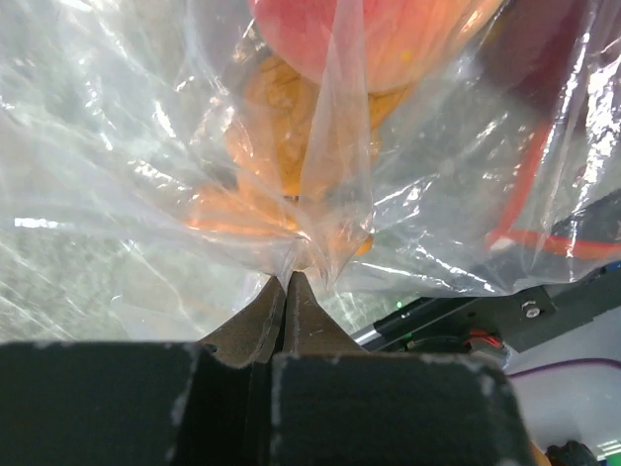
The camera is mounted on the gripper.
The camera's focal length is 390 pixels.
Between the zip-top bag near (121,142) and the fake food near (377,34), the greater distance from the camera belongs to the zip-top bag.
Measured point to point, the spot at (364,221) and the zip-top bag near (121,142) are 14 centimeters apart.
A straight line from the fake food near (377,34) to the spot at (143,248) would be 17 centimeters long.
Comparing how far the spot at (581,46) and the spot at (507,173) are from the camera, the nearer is the spot at (581,46).
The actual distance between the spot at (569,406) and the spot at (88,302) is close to 51 centimeters.
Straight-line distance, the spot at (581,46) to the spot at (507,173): 7 centimeters.
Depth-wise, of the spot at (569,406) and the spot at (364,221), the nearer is the spot at (364,221).
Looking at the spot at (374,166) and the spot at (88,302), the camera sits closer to the spot at (374,166).
